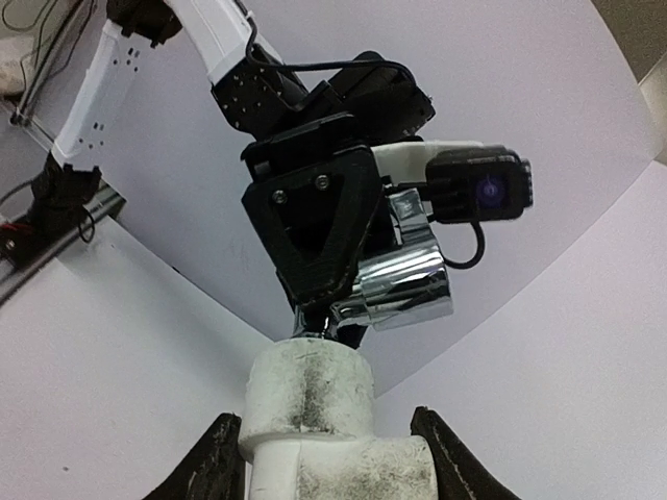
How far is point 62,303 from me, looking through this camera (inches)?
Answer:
16.5 inches
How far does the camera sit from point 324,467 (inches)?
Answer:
2.9 inches
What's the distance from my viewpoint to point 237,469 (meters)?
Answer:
0.088 meters
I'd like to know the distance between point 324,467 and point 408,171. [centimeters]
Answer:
14.4 centimeters
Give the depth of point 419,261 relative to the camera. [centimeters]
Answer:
10.8 centimeters
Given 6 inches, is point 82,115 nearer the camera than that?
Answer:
no
